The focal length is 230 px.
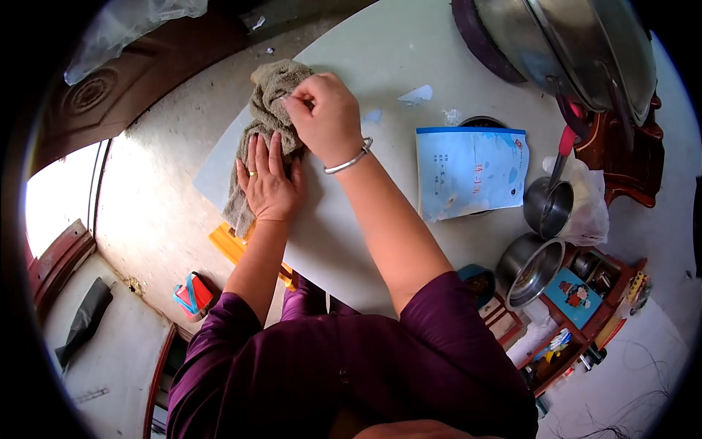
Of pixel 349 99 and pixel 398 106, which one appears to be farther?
pixel 398 106

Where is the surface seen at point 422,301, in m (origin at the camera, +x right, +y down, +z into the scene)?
(0.067, 0.092, 0.261)

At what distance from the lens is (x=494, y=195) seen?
1.335 ft

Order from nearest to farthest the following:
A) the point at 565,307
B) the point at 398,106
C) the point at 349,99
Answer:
the point at 349,99, the point at 398,106, the point at 565,307

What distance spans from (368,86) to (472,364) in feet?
1.335

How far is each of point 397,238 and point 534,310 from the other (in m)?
2.375

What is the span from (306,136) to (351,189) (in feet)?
0.266

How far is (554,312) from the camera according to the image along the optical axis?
1533 mm

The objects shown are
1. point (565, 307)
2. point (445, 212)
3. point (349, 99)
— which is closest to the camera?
point (349, 99)

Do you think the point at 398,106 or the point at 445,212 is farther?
the point at 445,212

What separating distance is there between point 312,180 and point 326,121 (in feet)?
0.528

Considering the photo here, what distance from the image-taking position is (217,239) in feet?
2.246

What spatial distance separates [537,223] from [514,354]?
2.362 m

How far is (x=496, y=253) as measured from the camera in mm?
545

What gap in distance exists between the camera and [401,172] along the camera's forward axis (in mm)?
387

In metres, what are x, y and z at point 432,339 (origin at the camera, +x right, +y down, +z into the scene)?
(0.072, 0.127, 0.223)

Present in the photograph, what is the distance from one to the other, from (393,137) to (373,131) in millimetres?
36

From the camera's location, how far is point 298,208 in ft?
1.204

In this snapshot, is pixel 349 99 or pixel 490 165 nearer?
pixel 349 99

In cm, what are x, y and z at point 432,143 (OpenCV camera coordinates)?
(10.7, -14.0, 35.1)

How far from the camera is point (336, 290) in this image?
1.592ft

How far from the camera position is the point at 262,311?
0.292 m

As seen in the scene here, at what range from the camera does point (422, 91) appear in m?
0.331
